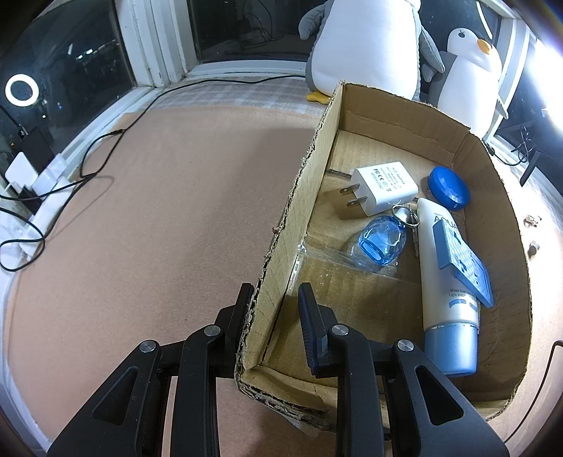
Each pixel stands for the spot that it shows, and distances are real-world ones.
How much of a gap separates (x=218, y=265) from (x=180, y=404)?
0.11 meters

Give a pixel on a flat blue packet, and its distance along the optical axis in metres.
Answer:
(463, 262), 0.092 metres

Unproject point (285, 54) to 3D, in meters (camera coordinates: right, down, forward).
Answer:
(0.013, -0.369, 0.330)

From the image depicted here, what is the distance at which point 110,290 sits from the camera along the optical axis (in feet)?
0.44

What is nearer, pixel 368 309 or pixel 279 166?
pixel 368 309

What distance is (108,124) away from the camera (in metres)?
0.28

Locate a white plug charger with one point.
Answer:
(382, 186)

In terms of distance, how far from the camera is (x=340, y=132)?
0.712 ft

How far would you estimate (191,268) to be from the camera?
5.77 inches

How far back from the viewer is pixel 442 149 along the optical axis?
0.608 ft

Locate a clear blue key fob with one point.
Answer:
[382,241]

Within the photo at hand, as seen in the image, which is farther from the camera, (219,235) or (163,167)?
(163,167)

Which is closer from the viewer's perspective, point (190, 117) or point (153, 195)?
point (153, 195)

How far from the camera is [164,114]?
0.908 ft

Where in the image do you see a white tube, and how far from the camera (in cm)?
[445,292], 9.6 cm

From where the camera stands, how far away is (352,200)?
160 millimetres

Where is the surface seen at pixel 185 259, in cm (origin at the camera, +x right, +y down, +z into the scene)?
(-7.0, 1.9, 15.0)

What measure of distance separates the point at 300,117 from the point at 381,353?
264 millimetres

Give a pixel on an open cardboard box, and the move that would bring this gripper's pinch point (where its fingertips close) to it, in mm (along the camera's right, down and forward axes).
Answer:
[387, 109], offset (117, -169, 53)

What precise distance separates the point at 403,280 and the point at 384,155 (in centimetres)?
13.5

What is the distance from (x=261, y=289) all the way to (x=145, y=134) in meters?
0.30

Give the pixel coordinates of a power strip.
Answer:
[55,206]

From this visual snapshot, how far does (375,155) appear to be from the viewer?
198 millimetres
